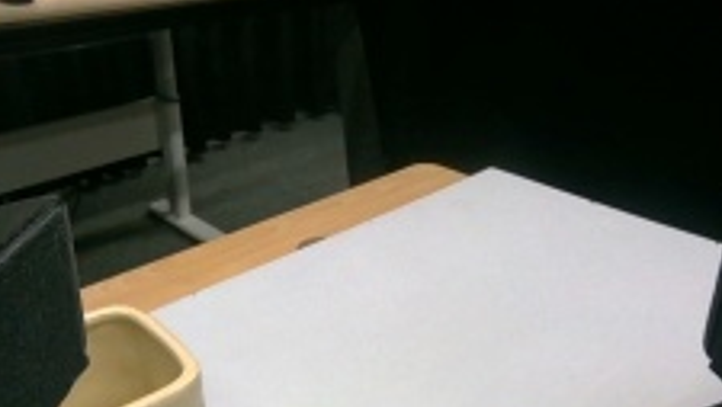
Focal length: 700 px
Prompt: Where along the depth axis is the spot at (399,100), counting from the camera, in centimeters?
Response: Around 165.6 cm.

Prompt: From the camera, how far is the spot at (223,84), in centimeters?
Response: About 257.5 cm from the camera.

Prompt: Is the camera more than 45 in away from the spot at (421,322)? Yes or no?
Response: No

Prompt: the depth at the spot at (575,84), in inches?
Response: 55.5 in or so.

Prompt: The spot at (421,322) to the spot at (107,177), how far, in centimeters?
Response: 201.3 cm or so.

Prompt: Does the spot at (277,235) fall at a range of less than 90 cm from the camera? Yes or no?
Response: Yes

